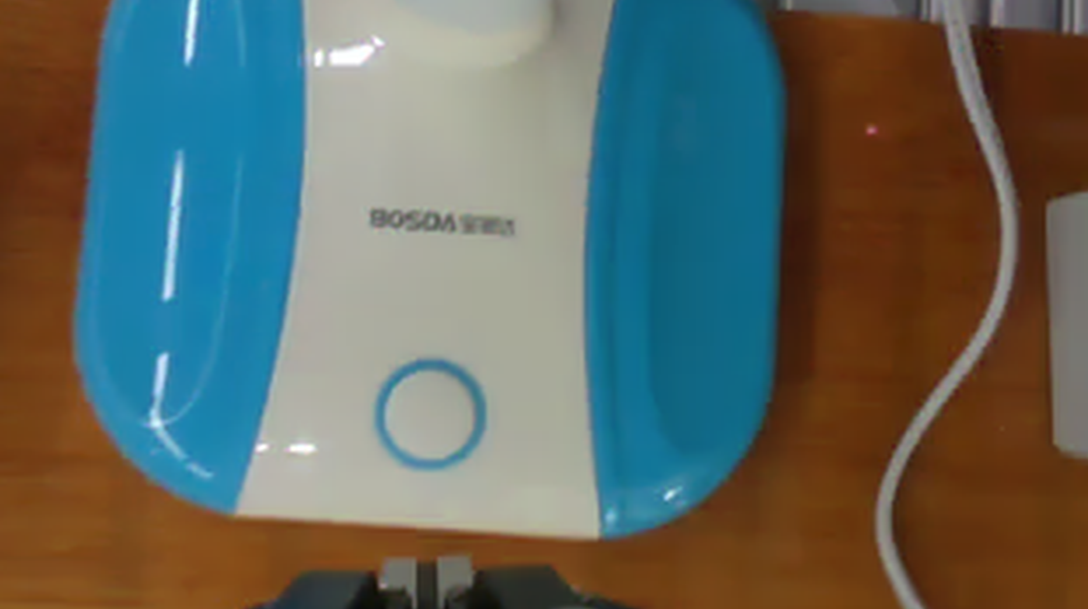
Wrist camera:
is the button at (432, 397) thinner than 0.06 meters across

yes

